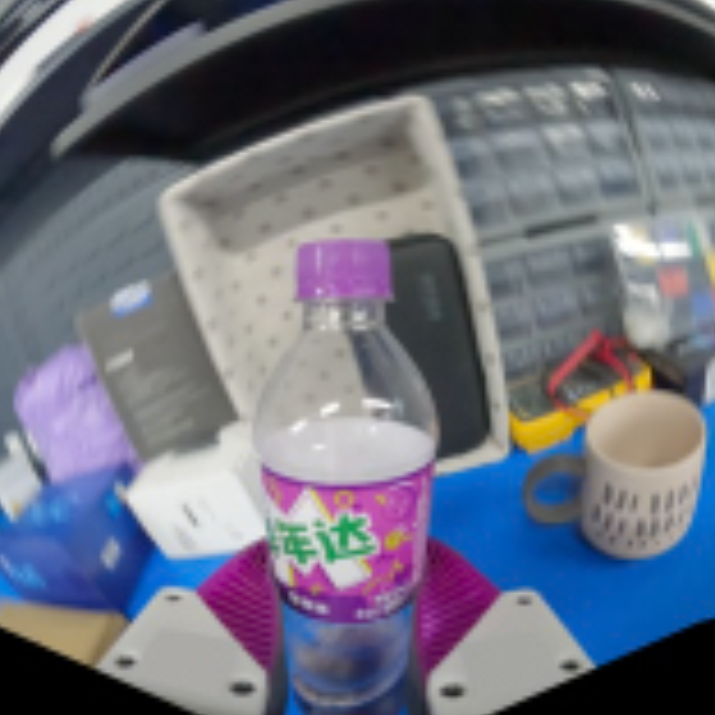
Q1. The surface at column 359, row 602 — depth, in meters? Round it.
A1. 0.10 meters.

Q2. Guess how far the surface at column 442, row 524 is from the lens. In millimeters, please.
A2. 322 millimeters.

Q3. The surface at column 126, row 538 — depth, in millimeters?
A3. 359 millimeters.

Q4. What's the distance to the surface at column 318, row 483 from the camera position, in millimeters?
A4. 91 millimeters.

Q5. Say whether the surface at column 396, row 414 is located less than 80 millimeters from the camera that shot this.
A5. No.

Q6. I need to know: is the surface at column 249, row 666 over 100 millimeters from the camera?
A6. No.

